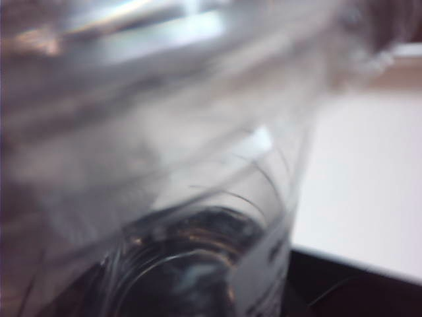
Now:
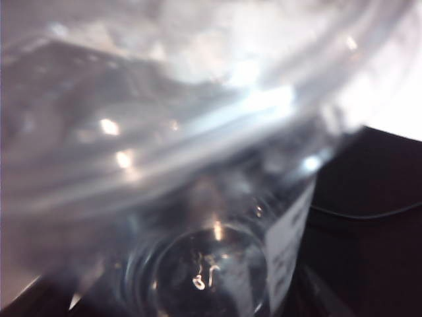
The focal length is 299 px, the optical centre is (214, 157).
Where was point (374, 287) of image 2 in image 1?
out of view
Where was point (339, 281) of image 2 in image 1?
out of view
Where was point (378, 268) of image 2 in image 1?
out of view
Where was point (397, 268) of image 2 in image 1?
out of view
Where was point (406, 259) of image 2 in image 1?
out of view
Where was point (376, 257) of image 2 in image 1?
out of view
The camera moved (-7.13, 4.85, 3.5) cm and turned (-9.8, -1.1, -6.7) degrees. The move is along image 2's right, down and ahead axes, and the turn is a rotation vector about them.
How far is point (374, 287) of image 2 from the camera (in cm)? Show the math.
Match in image 1: out of view, so can't triangulate
Depth ≈ 12.1 cm
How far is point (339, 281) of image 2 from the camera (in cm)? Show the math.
Match in image 1: out of view, so can't triangulate
Depth ≈ 12.5 cm
